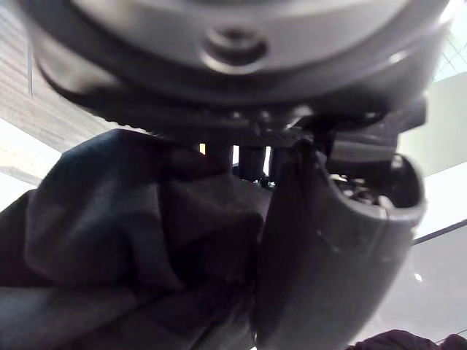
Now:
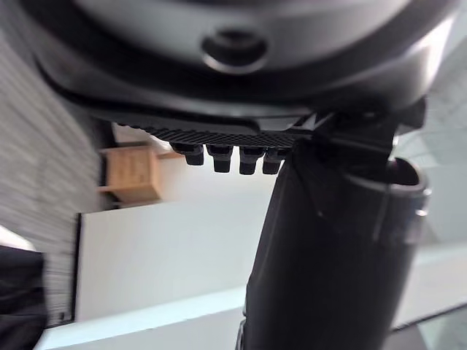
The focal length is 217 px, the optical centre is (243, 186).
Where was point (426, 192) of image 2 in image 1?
moved
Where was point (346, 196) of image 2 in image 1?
moved
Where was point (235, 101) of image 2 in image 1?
on the gripper
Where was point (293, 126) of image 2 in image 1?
on the gripper
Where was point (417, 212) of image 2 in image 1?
moved
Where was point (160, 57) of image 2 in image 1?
on the gripper
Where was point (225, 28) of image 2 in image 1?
on the gripper
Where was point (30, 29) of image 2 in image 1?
on the gripper
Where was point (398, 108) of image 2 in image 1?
on the gripper
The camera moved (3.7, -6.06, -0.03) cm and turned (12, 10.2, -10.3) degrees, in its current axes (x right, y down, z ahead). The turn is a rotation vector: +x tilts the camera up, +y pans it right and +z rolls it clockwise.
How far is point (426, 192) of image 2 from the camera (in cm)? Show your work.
Match in image 1: it moved, so can't triangulate
Depth by eye ≈ 5.4 cm
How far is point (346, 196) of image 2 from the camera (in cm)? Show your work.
Match in image 1: it moved, so can't triangulate
Depth by eye ≈ 5.3 cm
